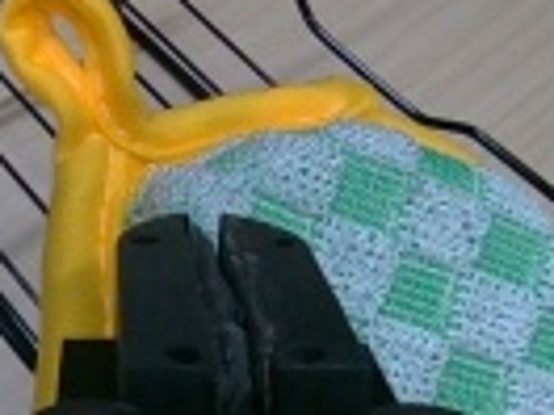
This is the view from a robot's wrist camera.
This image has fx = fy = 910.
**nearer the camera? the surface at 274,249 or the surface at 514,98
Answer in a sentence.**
That's the surface at 274,249.

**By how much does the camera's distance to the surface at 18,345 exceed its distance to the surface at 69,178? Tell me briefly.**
4.5 in farther.

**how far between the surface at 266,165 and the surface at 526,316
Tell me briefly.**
1.8 in

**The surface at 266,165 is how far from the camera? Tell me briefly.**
Looks like 5.6 in.

